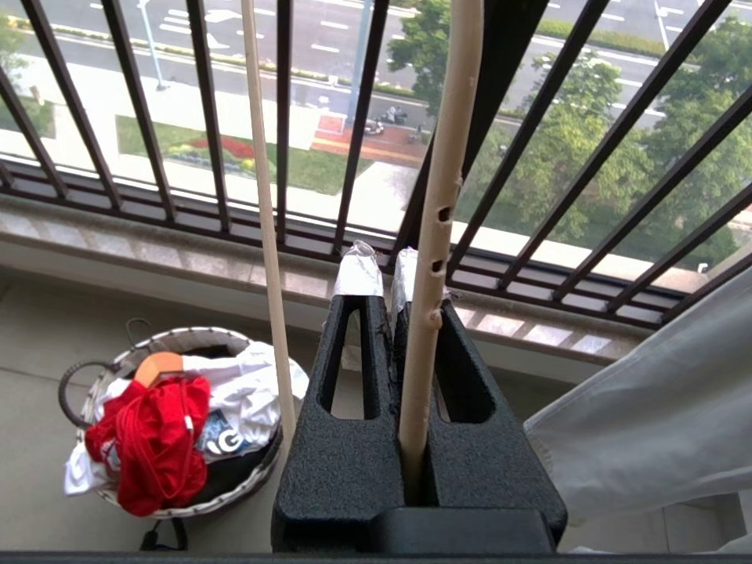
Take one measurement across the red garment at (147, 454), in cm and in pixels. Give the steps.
Actual span ≈ 20.3 cm
Opposite edges: (147, 388), (147, 515)
Span in the image = 515 - 388 = 127 px
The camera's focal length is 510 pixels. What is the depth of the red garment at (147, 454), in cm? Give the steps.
Depth = focal length · actual span / span in the image = 510 · 20.3 / 127 = 81.5 cm
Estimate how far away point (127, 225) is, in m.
1.163
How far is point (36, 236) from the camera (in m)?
1.135
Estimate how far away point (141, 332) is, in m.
1.321
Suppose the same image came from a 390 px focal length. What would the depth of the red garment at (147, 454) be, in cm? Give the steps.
Depth = focal length · actual span / span in the image = 390 · 20.3 / 127 = 62.3 cm
